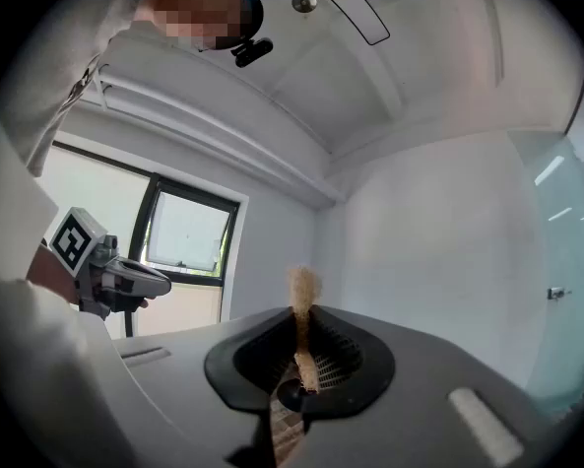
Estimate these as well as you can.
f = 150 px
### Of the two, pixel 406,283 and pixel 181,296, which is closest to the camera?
pixel 406,283

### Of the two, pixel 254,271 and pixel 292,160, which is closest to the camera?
pixel 292,160

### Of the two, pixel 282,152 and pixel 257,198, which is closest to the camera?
pixel 282,152

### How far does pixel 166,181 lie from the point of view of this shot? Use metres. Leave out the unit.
1.17

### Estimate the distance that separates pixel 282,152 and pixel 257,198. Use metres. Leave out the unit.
0.57

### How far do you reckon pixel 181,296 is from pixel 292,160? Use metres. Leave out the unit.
1.70

